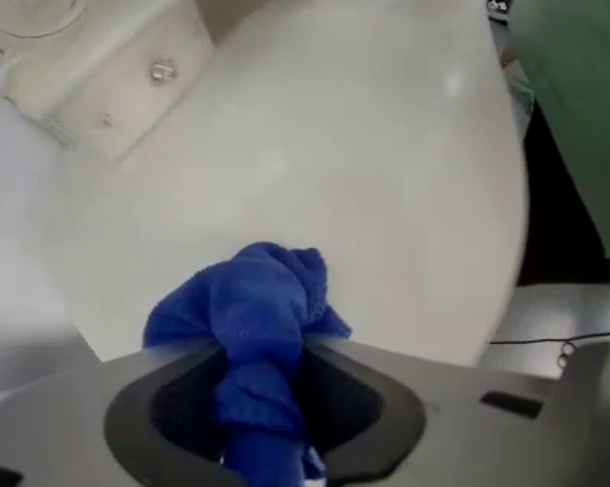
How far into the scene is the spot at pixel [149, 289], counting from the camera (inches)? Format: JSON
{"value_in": 5.3}
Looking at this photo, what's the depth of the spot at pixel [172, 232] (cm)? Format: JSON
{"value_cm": 14.6}
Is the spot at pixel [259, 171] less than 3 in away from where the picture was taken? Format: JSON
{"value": false}
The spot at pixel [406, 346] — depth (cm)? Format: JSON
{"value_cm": 12.9}
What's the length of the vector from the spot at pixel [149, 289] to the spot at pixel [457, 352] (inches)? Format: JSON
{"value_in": 8.0}
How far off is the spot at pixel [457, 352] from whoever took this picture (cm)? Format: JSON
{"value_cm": 12.8}
